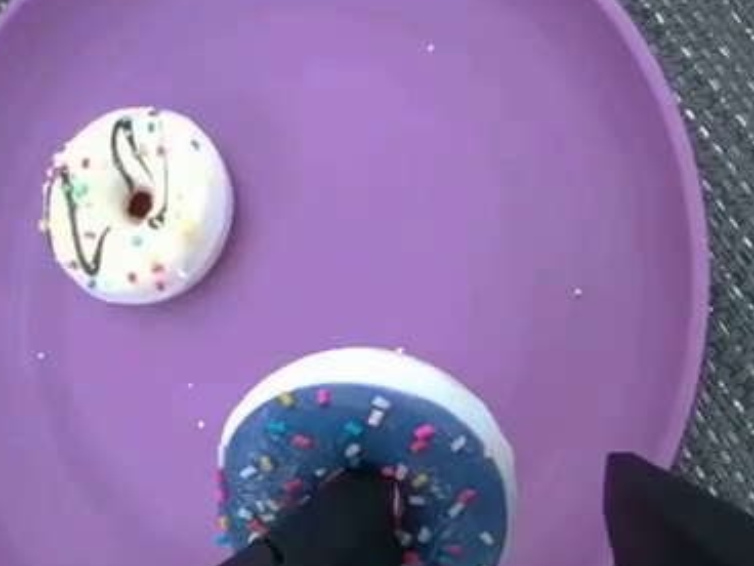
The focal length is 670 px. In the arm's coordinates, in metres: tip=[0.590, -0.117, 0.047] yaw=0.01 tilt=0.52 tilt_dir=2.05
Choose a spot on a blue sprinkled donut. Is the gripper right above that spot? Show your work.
Blue sprinkled donut: at (396, 452)
Going straight down, the gripper lands at: (500, 476)
Error right in the picture ≈ -0.011 m
Error up in the picture ≈ 0.004 m
Picture right, in the arm's axes = (cos(yaw), sin(yaw)) = (cos(0.01), sin(0.01)) = (1.000, 0.010)
Picture up, in the arm's axes = (-sin(yaw), cos(yaw)) = (-0.010, 1.000)
Move = error right · picture right + error up · picture up = -0.011 · (1.000, 0.010) + 0.004 · (-0.010, 1.000) = (-0.011, 0.004) m
Target = tip + move = (0.590, -0.117) + (-0.011, 0.004) = (0.579, -0.113) m
Length of the move = √((-0.011)² + 0.004²) = 0.012 m
Lined up (within 0.02 m)? 0.012 < 0.02, so yes
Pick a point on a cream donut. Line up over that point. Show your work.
Cream donut: at (138, 201)
Going straight down, the gripper lands at: (500, 476)
Error right in the picture ≈ -0.091 m
Error up in the picture ≈ 0.062 m
Picture right, in the arm's axes = (cos(yaw), sin(yaw)) = (cos(0.01), sin(0.01)) = (1.000, 0.010)
Picture up, in the arm's axes = (-sin(yaw), cos(yaw)) = (-0.010, 1.000)
Move = error right · picture right + error up · picture up = -0.091 · (1.000, 0.010) + 0.062 · (-0.010, 1.000) = (-0.092, 0.061) m
Target = tip + move = (0.590, -0.117) + (-0.092, 0.061) = (0.498, -0.056) m
Length of the move = √((-0.092)² + 0.061²) = 0.110 m
Already lined up (within 0.02 m)? 0.110 ≥ 0.02, so no
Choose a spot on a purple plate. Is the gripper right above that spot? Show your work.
Purple plate: at (396, 177)
Going straight down, the gripper lands at: (500, 476)
Error right in the picture ≈ -0.030 m
Error up in the picture ≈ 0.067 m
Picture right, in the arm's axes = (cos(yaw), sin(yaw)) = (cos(0.01), sin(0.01)) = (1.000, 0.010)
Picture up, in the arm's axes = (-sin(yaw), cos(yaw)) = (-0.010, 1.000)
Move = error right · picture right + error up · picture up = -0.030 · (1.000, 0.010) + 0.067 · (-0.010, 1.000) = (-0.031, 0.067) m
Target = tip + move = (0.590, -0.117) + (-0.031, 0.067) = (0.559, -0.050) m
Length of the move = √((-0.031)² + 0.067²) = 0.074 m
Lined up (within 0.02 m)? 0.074 ≥ 0.02, so no
